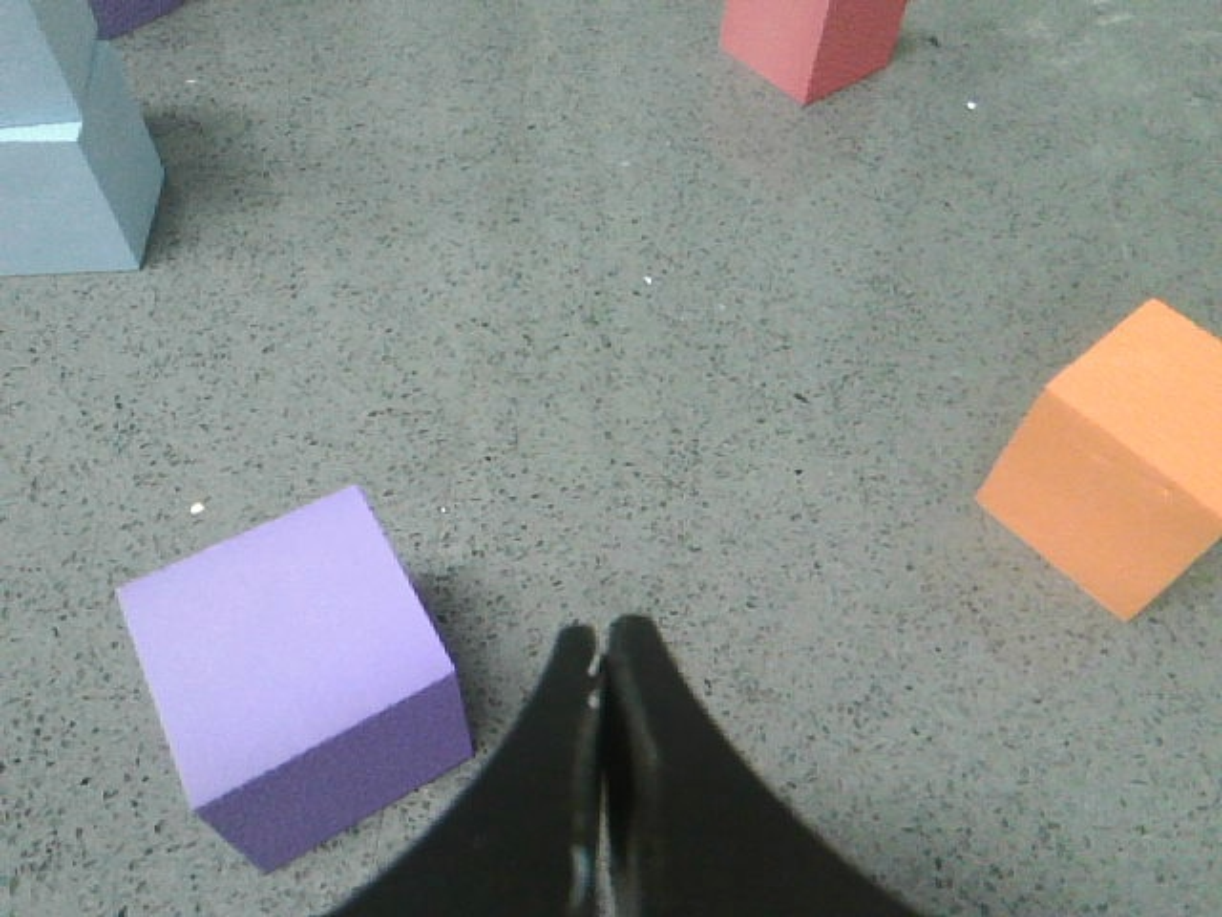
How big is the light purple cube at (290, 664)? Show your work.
Actual size ≈ 8.0 cm
Edges: (235, 538), (358, 818)
Size in the image = √((358 - 235)² + (818 - 538)²) = 306 px
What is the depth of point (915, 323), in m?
0.373
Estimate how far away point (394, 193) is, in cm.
40.3
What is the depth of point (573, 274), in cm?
38.0
